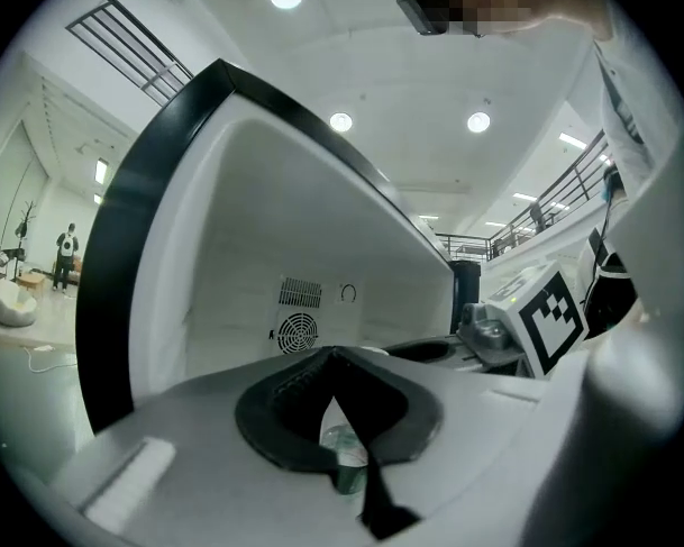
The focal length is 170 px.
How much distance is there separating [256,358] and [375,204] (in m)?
0.28

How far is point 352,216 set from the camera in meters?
0.14

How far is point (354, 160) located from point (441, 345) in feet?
0.63

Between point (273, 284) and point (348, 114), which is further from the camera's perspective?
point (348, 114)

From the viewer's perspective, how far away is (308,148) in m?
0.08

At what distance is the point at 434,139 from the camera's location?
3875 millimetres

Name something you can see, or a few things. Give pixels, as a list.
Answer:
- open white fridge (281,229)

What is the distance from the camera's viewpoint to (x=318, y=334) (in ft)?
1.08

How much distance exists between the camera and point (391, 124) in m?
3.73

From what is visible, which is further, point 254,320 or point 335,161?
point 254,320

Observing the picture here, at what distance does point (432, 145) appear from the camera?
407.5 cm

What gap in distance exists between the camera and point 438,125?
11.101 feet

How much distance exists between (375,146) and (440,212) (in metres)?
4.54

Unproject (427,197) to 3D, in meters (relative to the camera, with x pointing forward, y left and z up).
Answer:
(6.405, -3.676, 3.207)

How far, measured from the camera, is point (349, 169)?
0.312 feet

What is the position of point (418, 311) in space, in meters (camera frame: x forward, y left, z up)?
(0.329, -0.156, -0.079)

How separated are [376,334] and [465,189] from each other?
762.8 centimetres
